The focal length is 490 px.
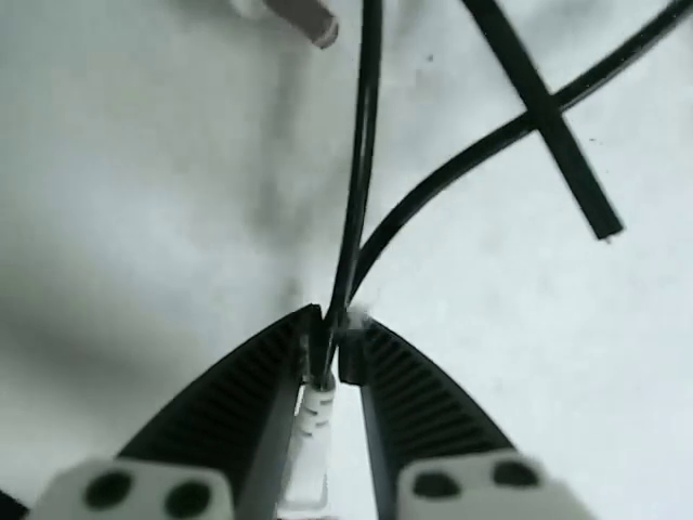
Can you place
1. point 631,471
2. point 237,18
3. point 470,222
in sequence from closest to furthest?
point 237,18, point 470,222, point 631,471

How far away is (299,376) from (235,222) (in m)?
0.043

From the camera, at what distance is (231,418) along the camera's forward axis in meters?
0.091

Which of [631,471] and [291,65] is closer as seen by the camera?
[291,65]

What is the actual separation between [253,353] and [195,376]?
5.1 cm

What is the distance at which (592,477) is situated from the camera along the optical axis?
0.167m

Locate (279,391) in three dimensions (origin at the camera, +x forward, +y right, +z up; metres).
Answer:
(0.102, -0.016, -0.027)

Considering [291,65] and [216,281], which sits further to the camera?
[216,281]

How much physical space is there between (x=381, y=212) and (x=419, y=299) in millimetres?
28

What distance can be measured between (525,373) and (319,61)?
10.6cm

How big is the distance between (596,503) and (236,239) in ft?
0.506

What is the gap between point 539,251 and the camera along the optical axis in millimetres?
130

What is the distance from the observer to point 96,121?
11.6 centimetres

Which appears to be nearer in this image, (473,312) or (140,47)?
(140,47)

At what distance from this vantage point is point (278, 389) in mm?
101

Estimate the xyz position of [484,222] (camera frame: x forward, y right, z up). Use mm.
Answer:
(126, 33, 10)

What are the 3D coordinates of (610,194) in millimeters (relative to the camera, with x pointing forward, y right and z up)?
(122, 63, 16)

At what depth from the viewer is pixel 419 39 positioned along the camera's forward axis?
0.106m

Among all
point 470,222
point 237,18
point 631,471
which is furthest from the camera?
point 631,471

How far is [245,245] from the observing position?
0.427 feet

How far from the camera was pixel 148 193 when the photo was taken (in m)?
0.124

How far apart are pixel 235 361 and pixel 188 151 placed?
0.171ft

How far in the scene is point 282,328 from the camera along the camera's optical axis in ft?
0.389
